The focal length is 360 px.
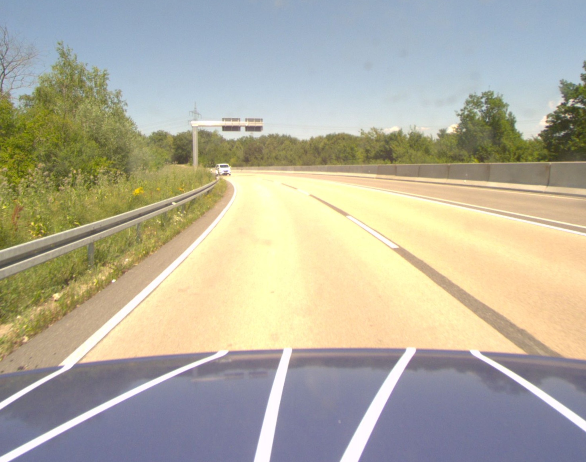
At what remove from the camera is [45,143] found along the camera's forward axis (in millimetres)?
19114

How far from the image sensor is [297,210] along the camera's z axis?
13.0 metres

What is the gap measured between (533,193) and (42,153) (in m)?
23.4

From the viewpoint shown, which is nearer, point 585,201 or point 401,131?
point 585,201

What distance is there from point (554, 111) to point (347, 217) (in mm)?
22898

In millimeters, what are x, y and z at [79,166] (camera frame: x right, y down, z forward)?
(-11602, -3560, 19323)

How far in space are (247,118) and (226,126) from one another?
332cm

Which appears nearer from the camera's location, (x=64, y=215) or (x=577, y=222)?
(x=64, y=215)

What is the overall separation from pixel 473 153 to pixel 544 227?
26.5 m

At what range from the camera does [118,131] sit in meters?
23.0

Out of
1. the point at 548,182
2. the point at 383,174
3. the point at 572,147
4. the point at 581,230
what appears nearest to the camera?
the point at 581,230

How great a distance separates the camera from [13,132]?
56.2 feet

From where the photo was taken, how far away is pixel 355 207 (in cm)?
1295

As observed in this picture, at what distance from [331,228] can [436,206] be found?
4974 millimetres

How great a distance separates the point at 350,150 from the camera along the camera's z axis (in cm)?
5920

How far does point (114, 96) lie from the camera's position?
28999 millimetres

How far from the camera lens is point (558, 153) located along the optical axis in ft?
81.9

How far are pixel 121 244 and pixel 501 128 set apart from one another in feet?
112

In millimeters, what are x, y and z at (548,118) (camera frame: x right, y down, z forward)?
(18053, -7961, 24983)

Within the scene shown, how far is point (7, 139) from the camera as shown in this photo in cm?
1816

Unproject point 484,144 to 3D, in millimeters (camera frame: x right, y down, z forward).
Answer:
(16649, -7611, 31076)

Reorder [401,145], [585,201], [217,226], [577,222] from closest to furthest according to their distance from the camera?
[577,222], [217,226], [585,201], [401,145]
